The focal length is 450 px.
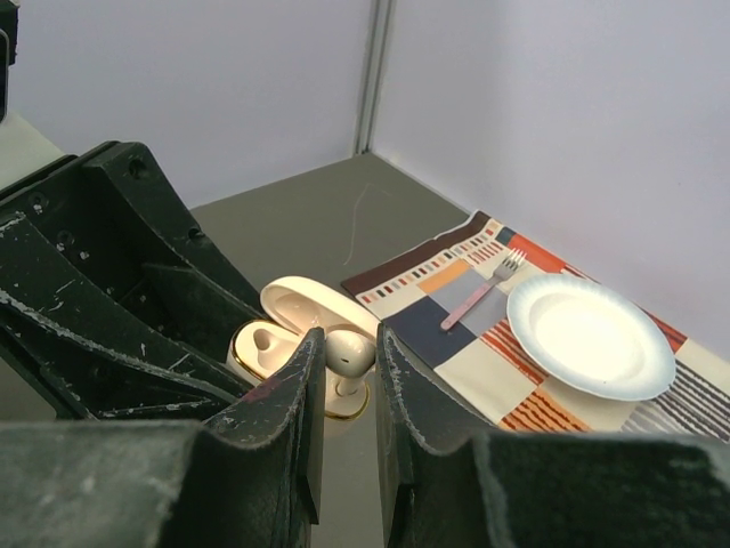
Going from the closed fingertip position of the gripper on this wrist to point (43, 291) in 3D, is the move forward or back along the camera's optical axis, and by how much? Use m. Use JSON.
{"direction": "back", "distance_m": 0.018}

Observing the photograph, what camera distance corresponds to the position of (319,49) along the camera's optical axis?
749mm

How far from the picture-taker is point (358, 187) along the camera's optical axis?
81.2 centimetres

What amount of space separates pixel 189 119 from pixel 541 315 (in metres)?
0.577

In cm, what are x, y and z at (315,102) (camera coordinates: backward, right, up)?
(-80.7, -9.0, 31.7)

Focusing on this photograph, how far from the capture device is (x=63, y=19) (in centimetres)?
49.6

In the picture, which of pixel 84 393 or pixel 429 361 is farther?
pixel 429 361

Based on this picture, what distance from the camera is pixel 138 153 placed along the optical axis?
0.532 feet

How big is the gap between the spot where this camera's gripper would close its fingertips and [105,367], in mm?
93

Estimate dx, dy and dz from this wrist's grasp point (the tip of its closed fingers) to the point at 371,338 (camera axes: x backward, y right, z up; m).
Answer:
(-0.006, 0.006, -0.001)

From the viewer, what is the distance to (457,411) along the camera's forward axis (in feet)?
0.260

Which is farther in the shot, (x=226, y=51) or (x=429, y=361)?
(x=226, y=51)

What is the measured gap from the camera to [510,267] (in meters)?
0.683

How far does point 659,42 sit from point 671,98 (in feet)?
0.221

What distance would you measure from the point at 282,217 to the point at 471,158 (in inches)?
13.53

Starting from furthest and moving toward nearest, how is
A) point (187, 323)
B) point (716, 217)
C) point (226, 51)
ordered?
1. point (226, 51)
2. point (716, 217)
3. point (187, 323)

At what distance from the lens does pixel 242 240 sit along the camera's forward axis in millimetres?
656

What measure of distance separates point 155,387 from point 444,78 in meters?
0.740

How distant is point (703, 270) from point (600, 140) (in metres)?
0.219

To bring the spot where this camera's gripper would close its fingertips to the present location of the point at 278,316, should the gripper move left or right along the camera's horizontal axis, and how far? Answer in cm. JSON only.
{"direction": "left", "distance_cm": 2.9}

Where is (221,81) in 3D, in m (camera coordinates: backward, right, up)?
(-0.663, -0.213, 0.292)

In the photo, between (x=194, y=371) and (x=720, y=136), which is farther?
(x=720, y=136)

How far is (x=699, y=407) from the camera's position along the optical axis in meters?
0.535

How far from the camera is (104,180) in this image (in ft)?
0.507

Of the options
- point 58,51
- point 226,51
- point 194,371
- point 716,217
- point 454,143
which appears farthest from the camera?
point 454,143

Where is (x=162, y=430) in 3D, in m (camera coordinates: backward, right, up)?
(-0.034, -0.015, -0.012)

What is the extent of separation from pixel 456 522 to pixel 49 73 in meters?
0.662
